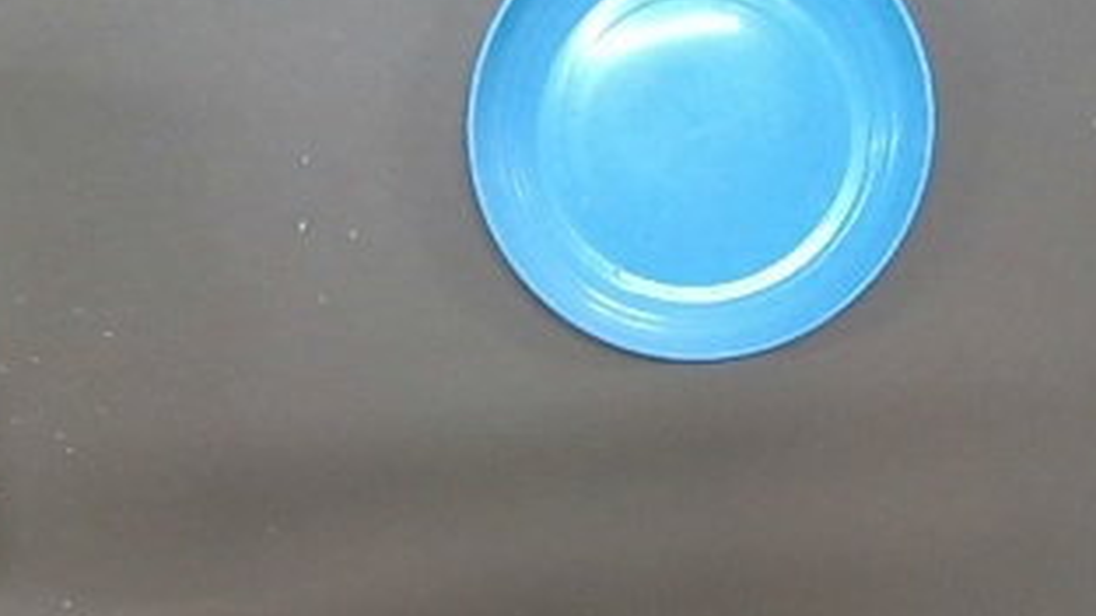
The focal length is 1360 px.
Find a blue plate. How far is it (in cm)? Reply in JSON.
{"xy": [705, 99], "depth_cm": 59.2}
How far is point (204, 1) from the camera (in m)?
0.593
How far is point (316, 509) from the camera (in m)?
0.636
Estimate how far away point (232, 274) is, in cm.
61.6
